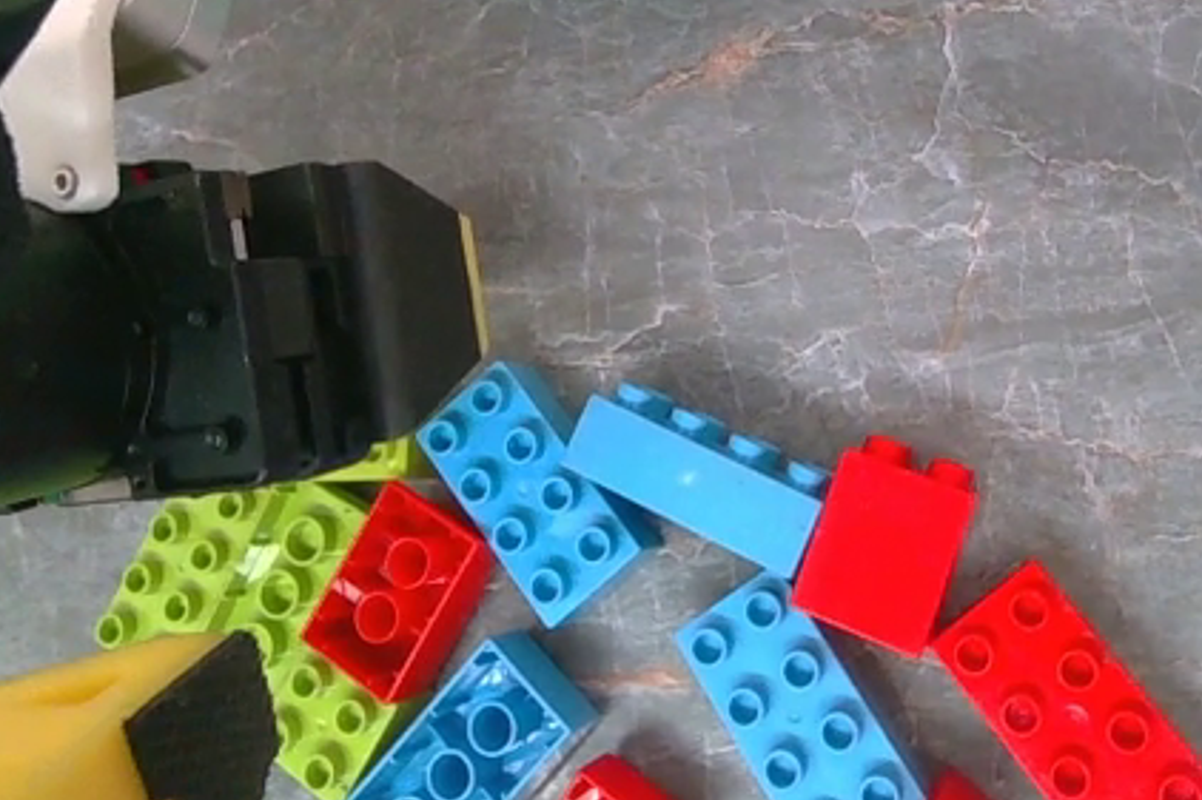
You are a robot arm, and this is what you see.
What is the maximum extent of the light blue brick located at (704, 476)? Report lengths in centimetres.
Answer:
6.3 cm.
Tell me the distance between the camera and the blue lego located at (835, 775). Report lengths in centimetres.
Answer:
25.5 cm.
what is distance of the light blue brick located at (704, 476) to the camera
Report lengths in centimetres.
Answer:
26.3 cm.
